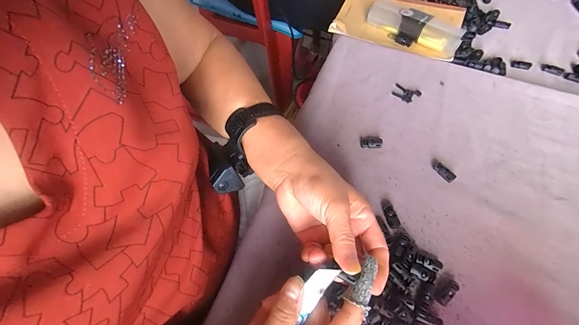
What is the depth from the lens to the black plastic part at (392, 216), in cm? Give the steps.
Opposite edges: (383, 198), (396, 228)
Real span parallel to the image plane ≈ 3.9 cm
Apparent span = √((396 - 383)² + (228 - 198)²) = 33 px
Focal length ≈ 290 px
Distance from the camera = focal length · real span / apparent span = 290 · 3.9 / 33 = 34.3 cm
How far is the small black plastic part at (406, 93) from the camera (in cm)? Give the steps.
Opposite edges: (395, 85), (421, 94)
Real span parallel to the image plane ≈ 4.2 cm
Apparent span = √((421 - 395)² + (94 - 85)²) = 28 px
Distance from the camera = focal length · real span / apparent span = 290 · 4.2 / 28 = 43.5 cm
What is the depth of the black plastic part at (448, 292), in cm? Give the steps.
Opposite edges: (454, 280), (437, 302)
Real span parallel to the image plane ≈ 2.8 cm
Apparent span = √((454 - 437)² + (302 - 280)²) = 28 px
Distance from the camera = focal length · real span / apparent span = 290 · 2.8 / 28 = 29.0 cm
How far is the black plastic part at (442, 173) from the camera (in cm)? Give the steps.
Opposite edges: (432, 162), (453, 180)
Real span parallel to the image plane ≈ 3.6 cm
Apparent span = √((453 - 432)² + (180 - 162)²) = 28 px
Distance from the camera = focal length · real span / apparent span = 290 · 3.6 / 28 = 37.3 cm
